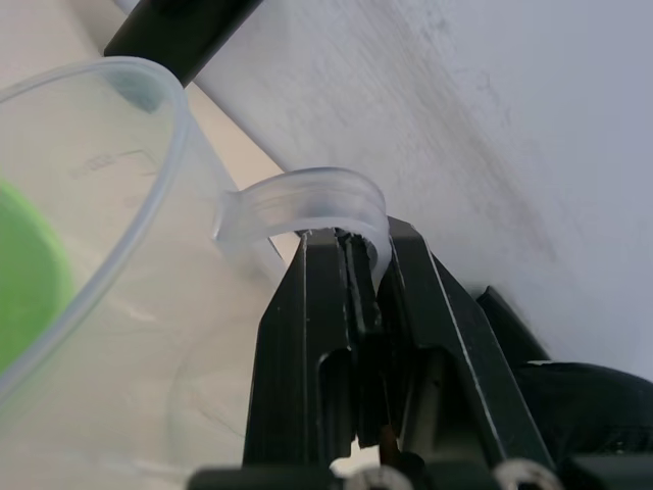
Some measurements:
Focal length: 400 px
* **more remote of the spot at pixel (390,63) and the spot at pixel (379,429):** the spot at pixel (390,63)
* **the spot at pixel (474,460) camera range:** 0.060 metres
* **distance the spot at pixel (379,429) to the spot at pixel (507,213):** 0.640 metres
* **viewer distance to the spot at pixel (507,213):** 0.637 metres
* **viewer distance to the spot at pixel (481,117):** 0.545 metres
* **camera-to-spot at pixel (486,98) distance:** 0.526 metres
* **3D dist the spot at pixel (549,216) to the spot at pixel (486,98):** 0.225 metres
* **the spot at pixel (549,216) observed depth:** 0.620 metres
